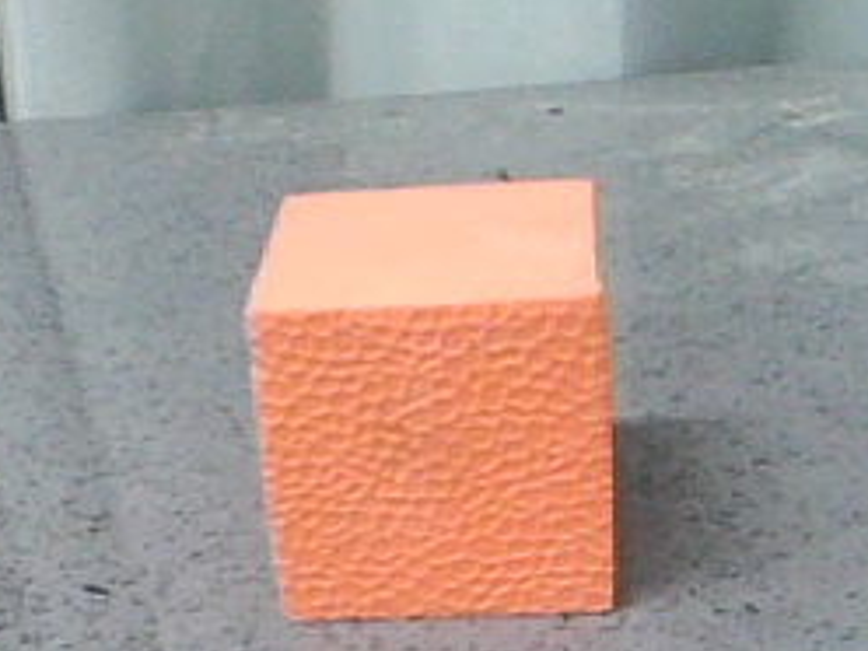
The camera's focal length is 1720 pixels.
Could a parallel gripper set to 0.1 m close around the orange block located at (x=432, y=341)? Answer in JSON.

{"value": true}

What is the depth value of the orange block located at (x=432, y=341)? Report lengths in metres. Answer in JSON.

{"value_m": 0.277}

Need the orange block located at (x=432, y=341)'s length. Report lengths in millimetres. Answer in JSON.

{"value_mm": 83}

